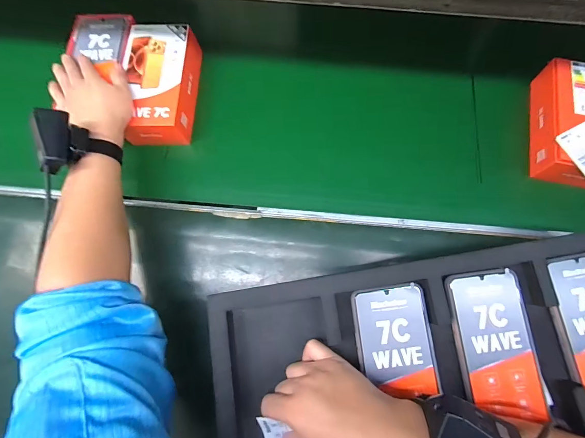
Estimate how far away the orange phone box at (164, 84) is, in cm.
47.7
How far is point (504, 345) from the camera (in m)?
0.31
